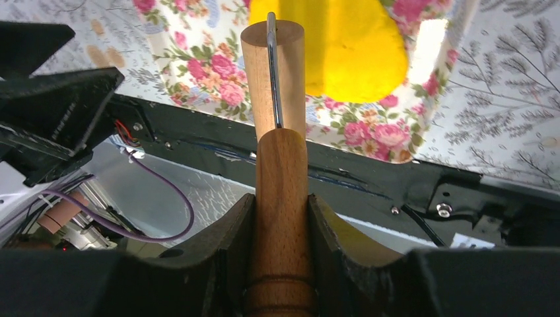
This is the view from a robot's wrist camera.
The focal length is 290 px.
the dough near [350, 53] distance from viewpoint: 227 mm.
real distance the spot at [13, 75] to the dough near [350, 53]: 313 mm.
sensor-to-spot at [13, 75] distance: 269 mm.
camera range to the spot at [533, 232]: 239 mm.
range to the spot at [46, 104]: 216 mm.
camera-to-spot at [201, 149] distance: 433 mm.
